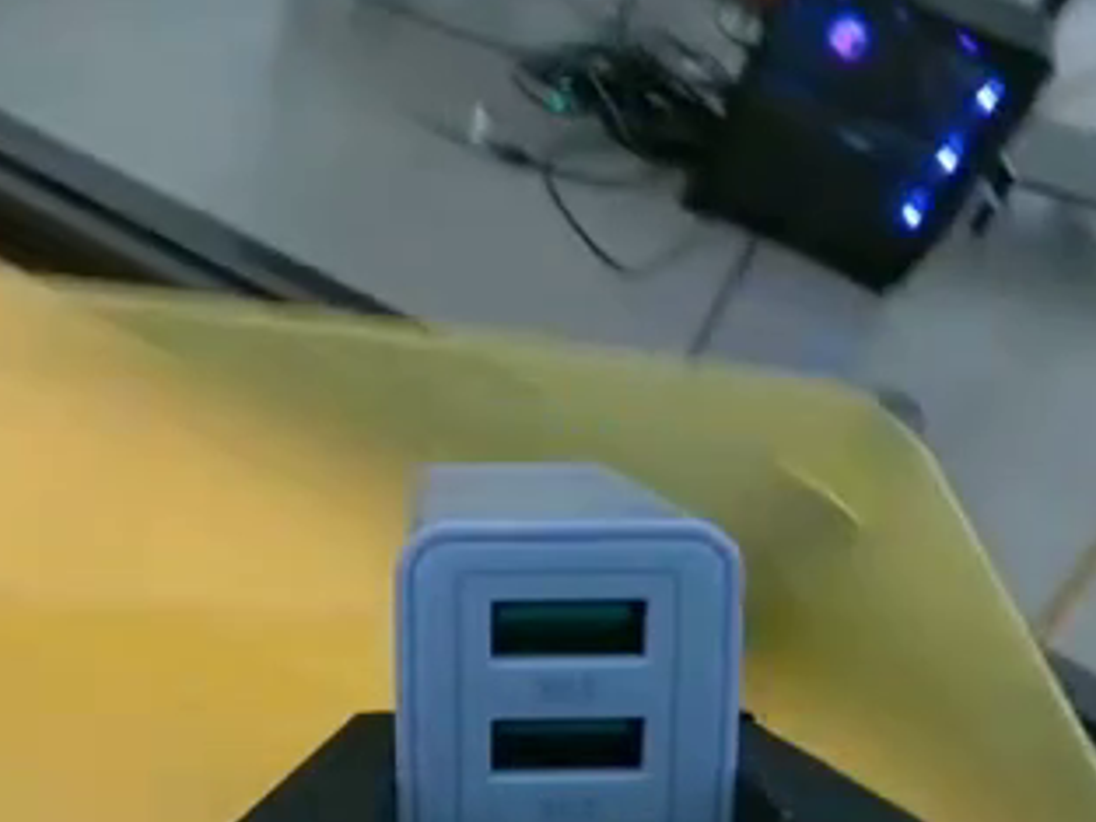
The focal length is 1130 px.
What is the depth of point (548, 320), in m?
1.82
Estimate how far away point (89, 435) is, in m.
0.19
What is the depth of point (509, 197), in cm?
203.6
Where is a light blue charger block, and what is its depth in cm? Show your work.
Position in the image: (572, 757)
Opposite edges: (400, 760), (733, 760)
Size in pixels = 733 − 400 = 333 px
Physical size ≈ 2.6 cm
Depth = focal length × physical size ÷ size in pixels = 1130 × 2.6 ÷ 333 = 8.8 cm
